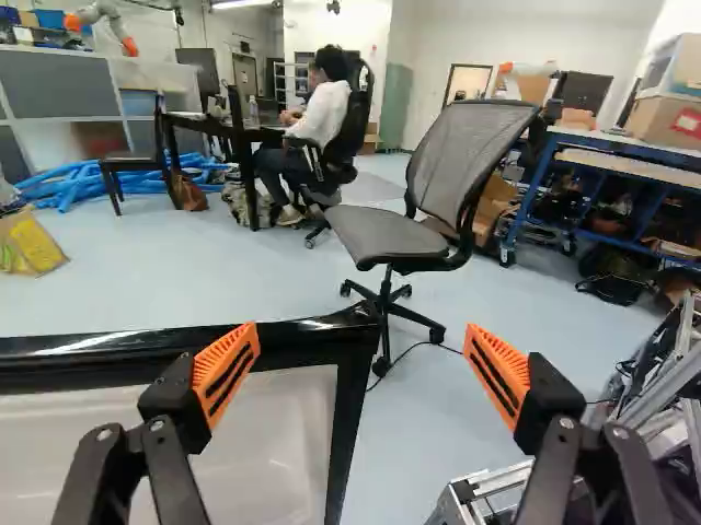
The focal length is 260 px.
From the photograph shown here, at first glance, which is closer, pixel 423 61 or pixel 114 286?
pixel 114 286

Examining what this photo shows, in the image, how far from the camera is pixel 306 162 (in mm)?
1869

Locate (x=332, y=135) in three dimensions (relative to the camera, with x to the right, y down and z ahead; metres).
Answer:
(-0.184, -0.901, 1.696)

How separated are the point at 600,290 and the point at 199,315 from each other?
254.2 cm

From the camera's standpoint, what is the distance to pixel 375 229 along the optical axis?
1041 millimetres

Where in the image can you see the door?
(280, 442)

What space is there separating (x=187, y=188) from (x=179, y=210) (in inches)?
9.40

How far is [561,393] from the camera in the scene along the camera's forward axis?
0.357 feet

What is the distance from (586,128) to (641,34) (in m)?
4.915

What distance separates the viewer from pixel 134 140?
280.4cm

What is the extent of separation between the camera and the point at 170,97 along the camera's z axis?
9.556ft

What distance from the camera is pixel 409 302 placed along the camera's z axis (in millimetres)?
1558

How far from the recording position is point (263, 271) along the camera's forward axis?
1719mm

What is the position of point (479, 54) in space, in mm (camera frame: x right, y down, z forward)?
(2394, -4439, 5179)

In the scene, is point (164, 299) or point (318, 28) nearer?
point (164, 299)

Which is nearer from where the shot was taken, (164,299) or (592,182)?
(164,299)

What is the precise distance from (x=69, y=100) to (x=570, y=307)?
4.446 meters

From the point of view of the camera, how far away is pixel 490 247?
225.5cm
